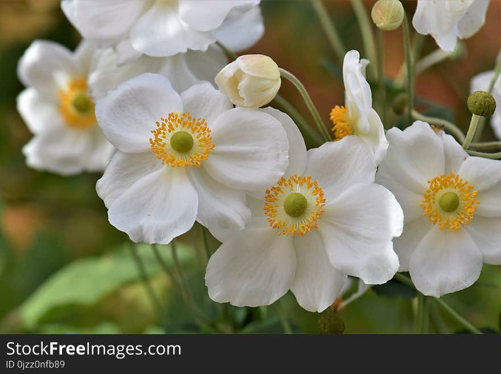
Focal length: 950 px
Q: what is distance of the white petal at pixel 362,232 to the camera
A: about 28.9 centimeters
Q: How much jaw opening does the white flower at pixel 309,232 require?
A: about 6.1 centimeters
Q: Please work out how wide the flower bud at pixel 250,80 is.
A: about 1.5 centimeters
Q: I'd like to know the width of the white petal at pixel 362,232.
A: about 2.4 centimeters
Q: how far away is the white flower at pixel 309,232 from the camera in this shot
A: about 29.8 centimeters
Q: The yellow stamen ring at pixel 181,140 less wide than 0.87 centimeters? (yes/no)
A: no
